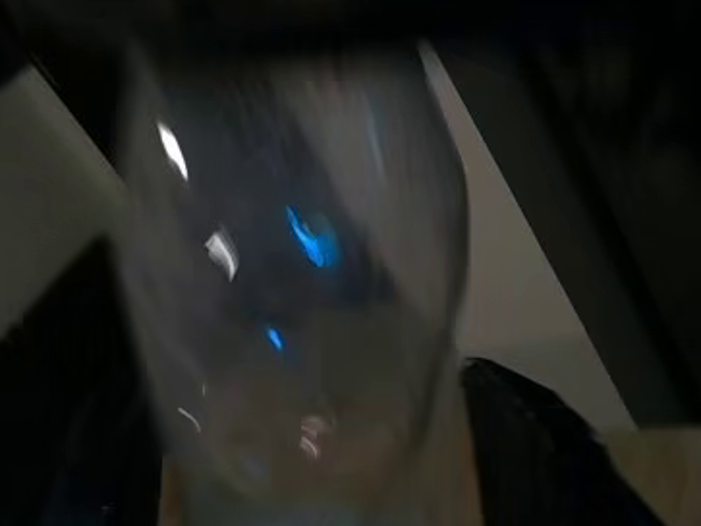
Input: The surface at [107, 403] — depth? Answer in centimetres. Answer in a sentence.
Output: The distance between the lens and the surface at [107, 403] is 8.7 cm.
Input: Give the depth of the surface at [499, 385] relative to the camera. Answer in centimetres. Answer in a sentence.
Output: The range from the camera to the surface at [499, 385] is 10.1 cm.
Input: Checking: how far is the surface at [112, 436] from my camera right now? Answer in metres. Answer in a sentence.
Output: Looking through the camera, the surface at [112, 436] is about 0.081 m away.
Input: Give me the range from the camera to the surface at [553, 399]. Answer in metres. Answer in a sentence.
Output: The camera is separated from the surface at [553, 399] by 0.097 m.
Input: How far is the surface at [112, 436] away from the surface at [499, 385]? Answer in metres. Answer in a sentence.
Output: The actual distance between the surface at [112, 436] and the surface at [499, 385] is close to 0.048 m.
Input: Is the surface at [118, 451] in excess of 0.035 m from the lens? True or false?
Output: True
